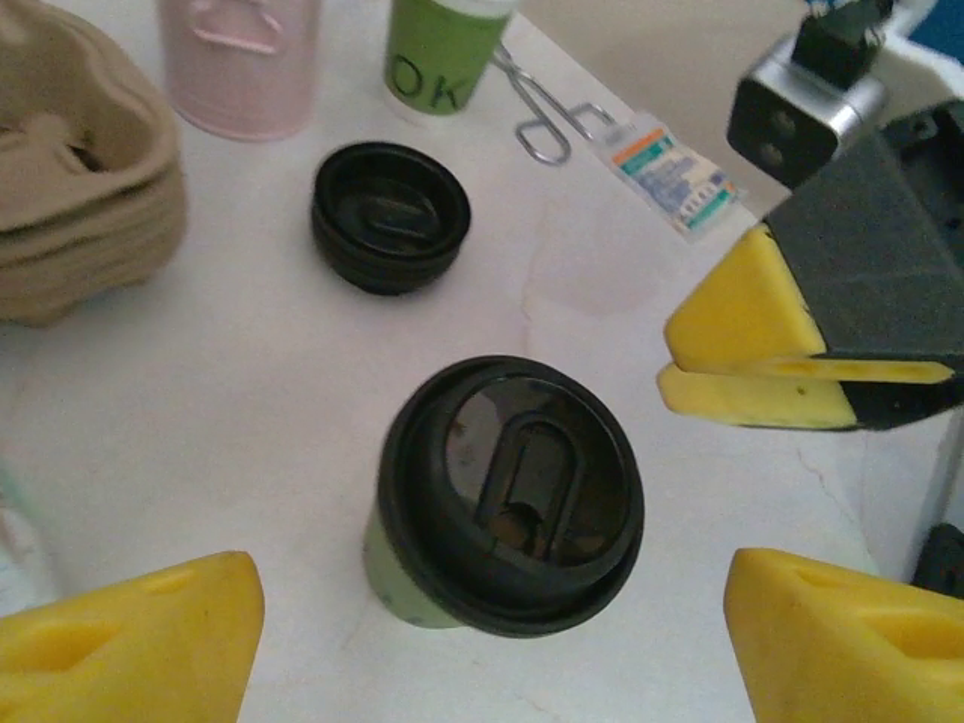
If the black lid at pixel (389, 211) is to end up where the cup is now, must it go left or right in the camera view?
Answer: left
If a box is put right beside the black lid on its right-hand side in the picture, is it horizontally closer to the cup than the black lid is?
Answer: no
